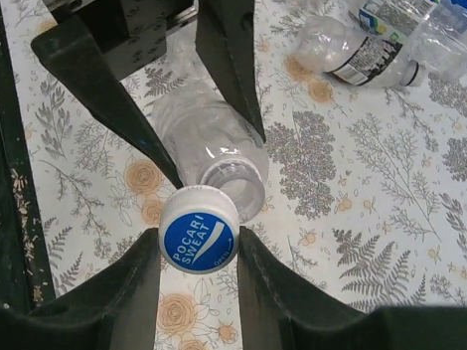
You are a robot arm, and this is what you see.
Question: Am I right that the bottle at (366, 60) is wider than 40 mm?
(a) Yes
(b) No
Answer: (a) Yes

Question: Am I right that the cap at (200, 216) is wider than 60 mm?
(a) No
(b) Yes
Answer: (a) No

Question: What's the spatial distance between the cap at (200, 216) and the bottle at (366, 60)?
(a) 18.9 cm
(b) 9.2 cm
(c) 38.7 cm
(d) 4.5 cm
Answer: (c) 38.7 cm

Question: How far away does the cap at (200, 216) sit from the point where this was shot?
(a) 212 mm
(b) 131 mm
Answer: (b) 131 mm

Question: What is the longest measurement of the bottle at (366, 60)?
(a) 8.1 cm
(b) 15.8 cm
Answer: (b) 15.8 cm

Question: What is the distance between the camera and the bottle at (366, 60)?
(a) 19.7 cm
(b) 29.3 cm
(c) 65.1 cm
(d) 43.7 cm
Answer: (d) 43.7 cm

